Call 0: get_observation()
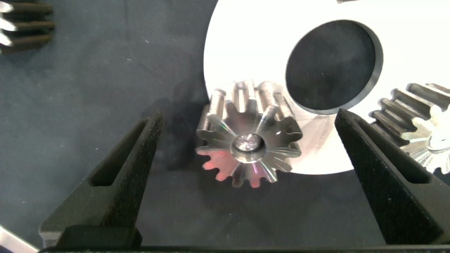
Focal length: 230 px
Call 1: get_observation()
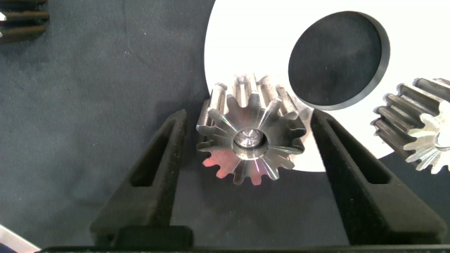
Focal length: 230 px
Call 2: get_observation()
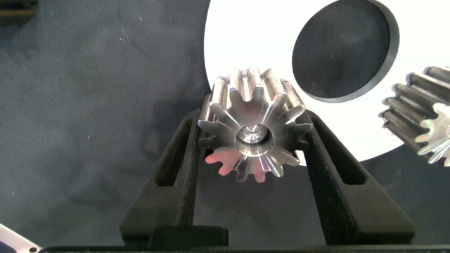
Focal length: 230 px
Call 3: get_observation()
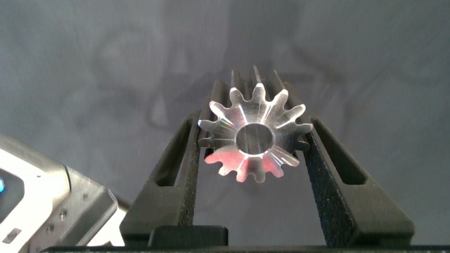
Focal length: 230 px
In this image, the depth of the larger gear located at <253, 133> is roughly 10 centimetres.
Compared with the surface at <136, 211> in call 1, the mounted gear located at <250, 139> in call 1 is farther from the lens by 4 centimetres.
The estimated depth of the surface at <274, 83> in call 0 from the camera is 13 centimetres.
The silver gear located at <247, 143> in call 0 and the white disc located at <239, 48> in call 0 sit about 5 centimetres from each other.
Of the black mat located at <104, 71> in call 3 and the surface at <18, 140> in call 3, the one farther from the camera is the surface at <18, 140> in call 3.
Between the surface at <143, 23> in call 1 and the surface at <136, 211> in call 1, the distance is 10 centimetres.
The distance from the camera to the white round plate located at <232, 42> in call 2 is 11 centimetres.
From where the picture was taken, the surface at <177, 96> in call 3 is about 17 centimetres away.
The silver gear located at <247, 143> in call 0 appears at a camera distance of 11 centimetres.
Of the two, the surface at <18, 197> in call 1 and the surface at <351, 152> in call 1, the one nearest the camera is the surface at <351, 152> in call 1.
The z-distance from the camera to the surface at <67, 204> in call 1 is 19 centimetres.
